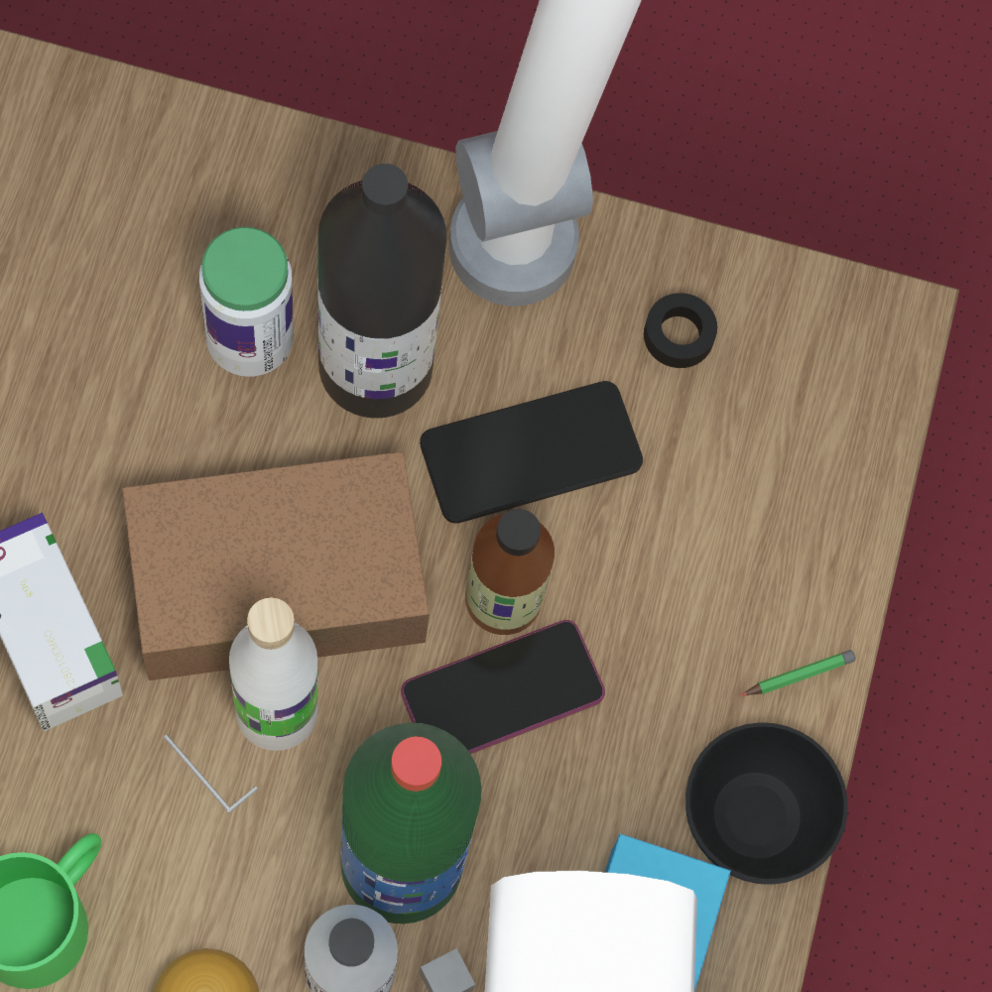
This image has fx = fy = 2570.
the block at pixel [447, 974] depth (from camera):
1.8 m
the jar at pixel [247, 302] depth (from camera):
1.8 m
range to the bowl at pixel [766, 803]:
1.9 m
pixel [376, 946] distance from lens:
1.7 m
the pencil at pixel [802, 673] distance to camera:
1.9 m
